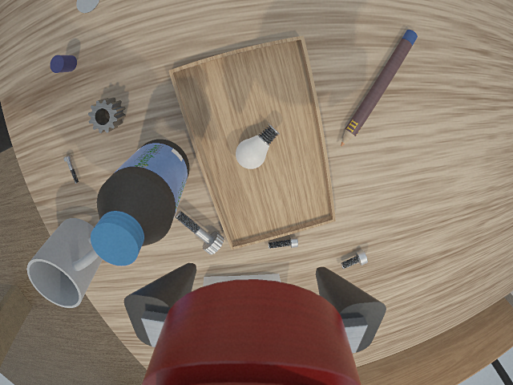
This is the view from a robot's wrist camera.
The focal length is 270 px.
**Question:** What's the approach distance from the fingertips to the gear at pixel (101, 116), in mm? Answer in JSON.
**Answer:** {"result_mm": 93}

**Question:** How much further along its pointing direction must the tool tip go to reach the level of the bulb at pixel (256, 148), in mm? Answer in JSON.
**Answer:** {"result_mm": 94}

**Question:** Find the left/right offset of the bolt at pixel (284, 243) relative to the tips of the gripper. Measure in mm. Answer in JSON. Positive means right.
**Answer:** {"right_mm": 29}

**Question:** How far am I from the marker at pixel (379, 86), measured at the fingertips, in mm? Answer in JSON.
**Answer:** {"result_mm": 198}

